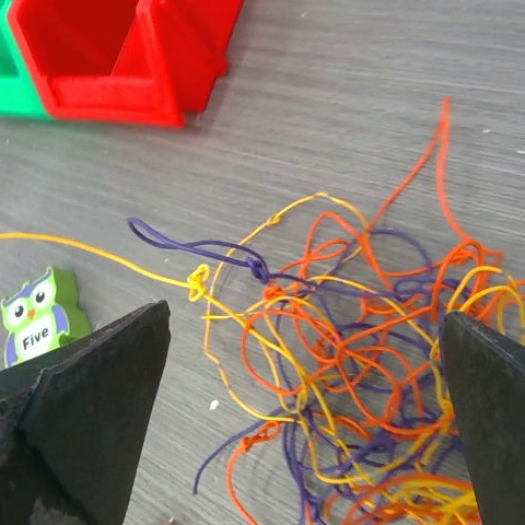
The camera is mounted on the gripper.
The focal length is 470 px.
how much distance between gripper fingers and the knot at (x=198, y=278)
Measure in metres. Number only.
Answer: 0.148
How far left or right should I steer the arm to line up with the green owl toy, in metres?
Answer: 0.162 to the left
Which way to the red bin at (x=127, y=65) from the tool tip, left or right?
Answer: left
What forward advance puts the fingertips level with the green owl toy, in metres? Number only.
Answer: 0.075
Find the distance between the red bin and the camera. Measure in metres. Number only.
Answer: 0.361
